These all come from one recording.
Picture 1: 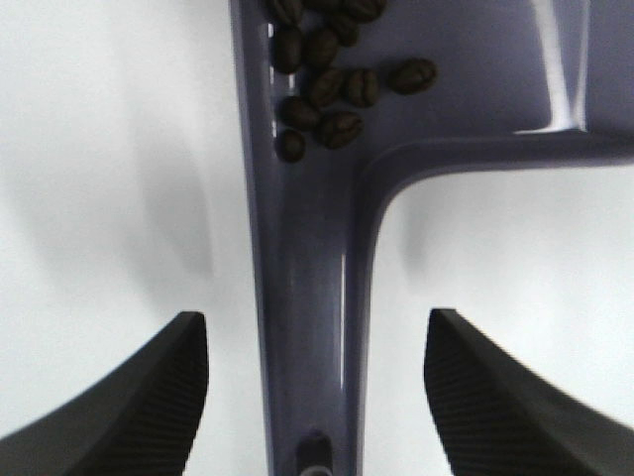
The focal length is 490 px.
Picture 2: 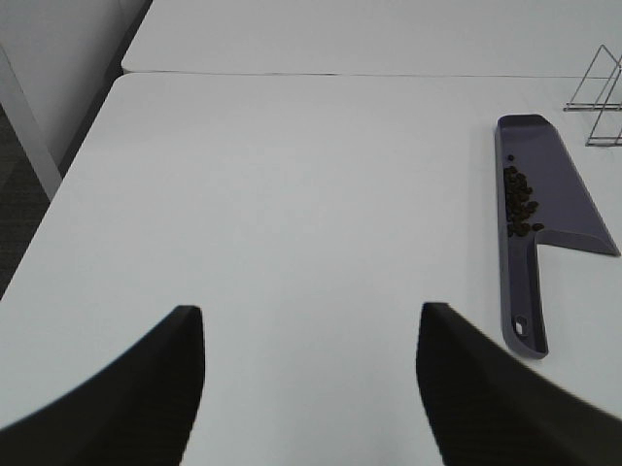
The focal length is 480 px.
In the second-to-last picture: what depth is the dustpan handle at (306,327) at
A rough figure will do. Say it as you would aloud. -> Seven inches.
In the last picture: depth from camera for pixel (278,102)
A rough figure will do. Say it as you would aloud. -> Twenty-six inches.
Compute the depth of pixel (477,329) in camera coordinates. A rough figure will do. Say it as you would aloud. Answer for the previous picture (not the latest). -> Four inches.
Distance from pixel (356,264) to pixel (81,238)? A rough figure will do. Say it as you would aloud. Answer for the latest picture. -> Eleven inches.
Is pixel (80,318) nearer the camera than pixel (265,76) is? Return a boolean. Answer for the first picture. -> False
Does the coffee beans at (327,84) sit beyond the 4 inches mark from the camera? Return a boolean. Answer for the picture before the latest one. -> True
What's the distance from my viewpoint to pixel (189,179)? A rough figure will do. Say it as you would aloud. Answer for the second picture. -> Twenty-two inches.
